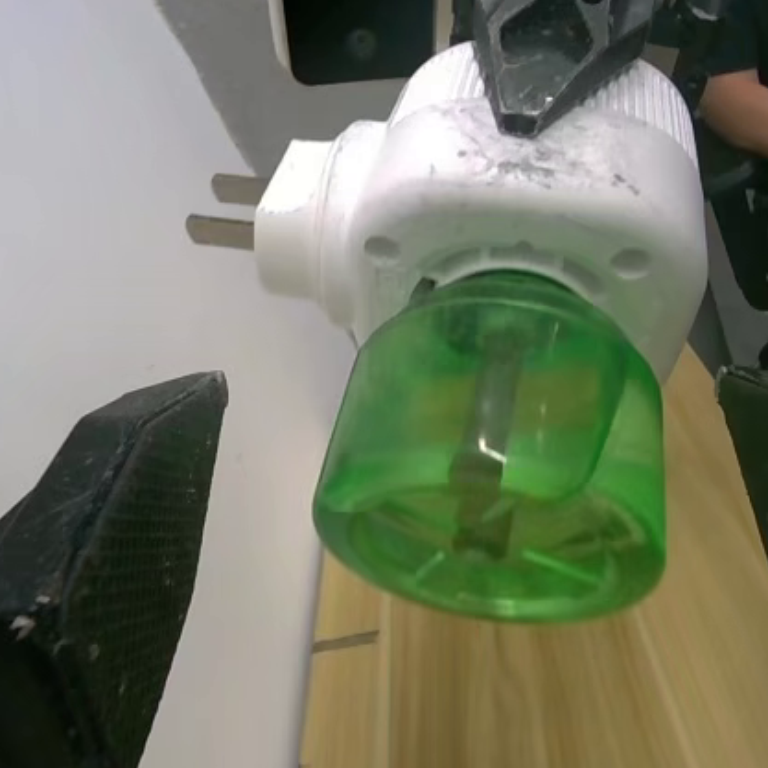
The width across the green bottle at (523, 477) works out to 4.2 cm.
